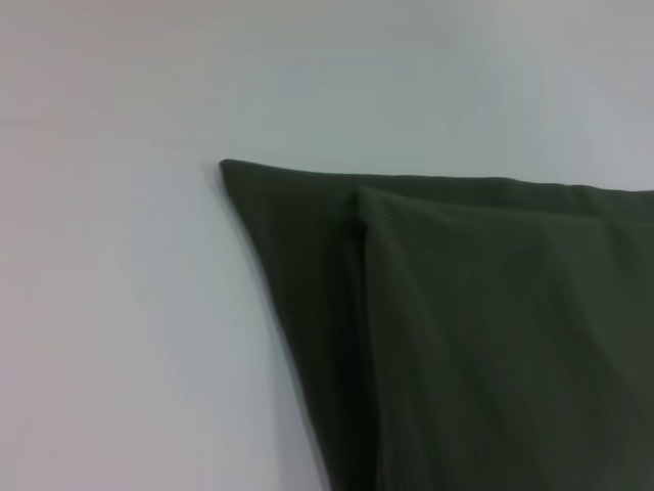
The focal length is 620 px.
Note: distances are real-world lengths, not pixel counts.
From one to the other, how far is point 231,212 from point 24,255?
89 mm

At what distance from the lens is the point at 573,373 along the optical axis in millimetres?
302

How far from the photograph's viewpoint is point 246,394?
0.754 ft

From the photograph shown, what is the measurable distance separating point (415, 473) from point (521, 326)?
0.110 metres

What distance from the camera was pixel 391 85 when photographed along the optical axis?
419 mm

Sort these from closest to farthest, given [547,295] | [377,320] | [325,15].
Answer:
1. [377,320]
2. [547,295]
3. [325,15]

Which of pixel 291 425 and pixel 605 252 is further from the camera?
pixel 605 252

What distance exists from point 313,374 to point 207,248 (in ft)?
0.232

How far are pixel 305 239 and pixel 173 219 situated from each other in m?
0.061

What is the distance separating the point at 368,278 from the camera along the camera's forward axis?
28.9 centimetres

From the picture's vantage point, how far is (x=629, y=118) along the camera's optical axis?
1.771 feet

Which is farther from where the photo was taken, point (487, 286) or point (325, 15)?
point (325, 15)

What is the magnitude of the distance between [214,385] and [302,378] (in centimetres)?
3.6

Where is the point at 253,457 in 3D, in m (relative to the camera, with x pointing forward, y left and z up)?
(0.216, 0.023, -0.072)

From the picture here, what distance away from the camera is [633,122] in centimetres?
53.5

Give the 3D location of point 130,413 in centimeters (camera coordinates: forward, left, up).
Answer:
(21.0, 6.3, -5.5)

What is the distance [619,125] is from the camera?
0.521m

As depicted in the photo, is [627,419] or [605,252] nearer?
[627,419]

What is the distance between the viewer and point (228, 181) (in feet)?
0.974

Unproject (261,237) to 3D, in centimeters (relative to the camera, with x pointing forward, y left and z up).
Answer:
(28.1, 2.7, 0.5)

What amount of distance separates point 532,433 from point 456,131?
0.213 m

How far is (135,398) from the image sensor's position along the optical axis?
8.39 inches

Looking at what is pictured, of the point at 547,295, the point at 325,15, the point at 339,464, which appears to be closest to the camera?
the point at 339,464
